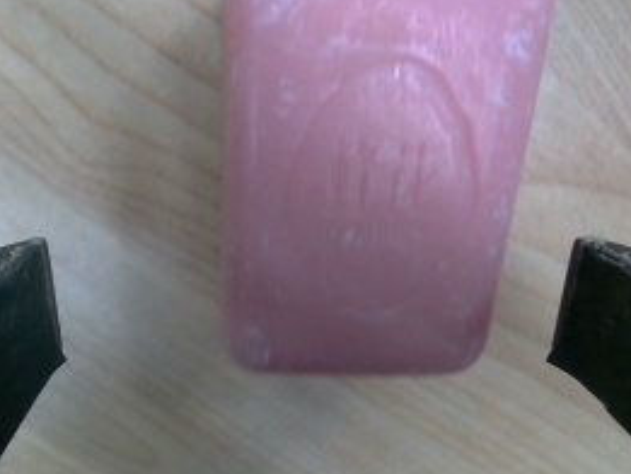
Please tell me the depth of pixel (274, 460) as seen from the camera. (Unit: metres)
0.129 metres

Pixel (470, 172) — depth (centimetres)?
7.9 centimetres

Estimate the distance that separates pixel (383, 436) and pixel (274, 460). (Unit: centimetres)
2.7 centimetres

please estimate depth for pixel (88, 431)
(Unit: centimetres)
12.2 centimetres

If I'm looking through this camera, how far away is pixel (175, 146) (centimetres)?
10.3 centimetres

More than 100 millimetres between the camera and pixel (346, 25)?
no

